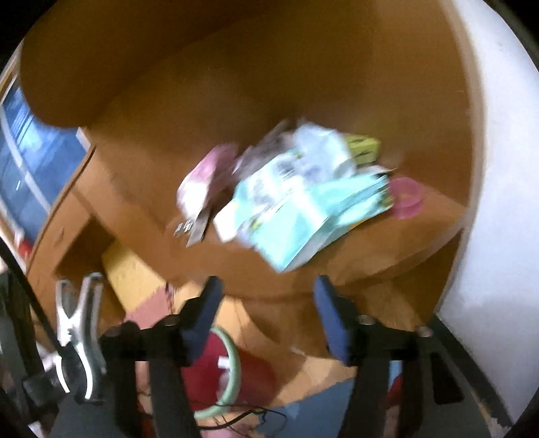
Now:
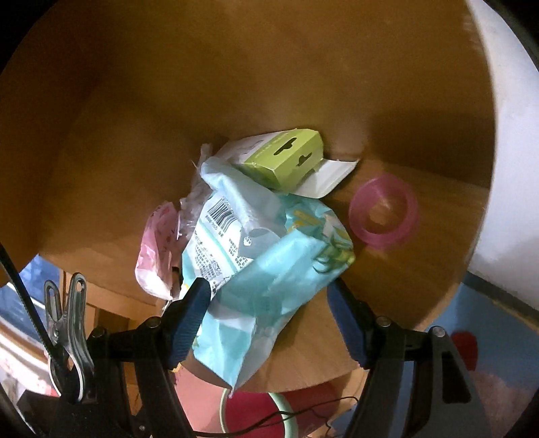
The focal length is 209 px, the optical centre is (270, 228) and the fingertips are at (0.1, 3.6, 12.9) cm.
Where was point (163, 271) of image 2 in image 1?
[210, 189]
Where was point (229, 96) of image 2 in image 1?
[332, 96]
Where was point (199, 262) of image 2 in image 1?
[255, 192]
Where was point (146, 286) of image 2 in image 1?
[181, 197]
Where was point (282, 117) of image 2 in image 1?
[360, 124]
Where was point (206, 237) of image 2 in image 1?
[268, 178]
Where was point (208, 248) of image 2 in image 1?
[266, 185]
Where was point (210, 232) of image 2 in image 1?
[274, 175]
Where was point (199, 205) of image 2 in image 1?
[266, 157]
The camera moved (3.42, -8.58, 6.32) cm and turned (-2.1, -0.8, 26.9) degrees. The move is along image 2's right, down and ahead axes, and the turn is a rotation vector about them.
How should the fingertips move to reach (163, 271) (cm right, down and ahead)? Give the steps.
In image 1: (210, 189)
Lens distortion: too large to triangulate
Depth by eye ~ 26.6 cm
Right of the camera ~ -15.4 cm
Down from the camera ~ 6.2 cm
Offset = (right, down, depth) - fingertips = (-15.4, 6.2, 26.6) - (0.1, 3.6, 12.9) = (-15.5, 2.6, 13.7) cm
Is that point where the fingertips would close? no
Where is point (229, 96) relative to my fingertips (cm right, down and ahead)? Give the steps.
In image 1: (332, 96)
Lens distortion: too large to triangulate
Depth by eye ~ 15.1 cm
Right of the camera ~ -3.6 cm
Down from the camera ~ -11.3 cm
Offset = (right, down, depth) - fingertips = (-3.6, -11.3, 15.1) - (0.1, 3.6, 12.9) = (-3.7, -14.9, 2.2) cm
Is that point where the fingertips would close? no
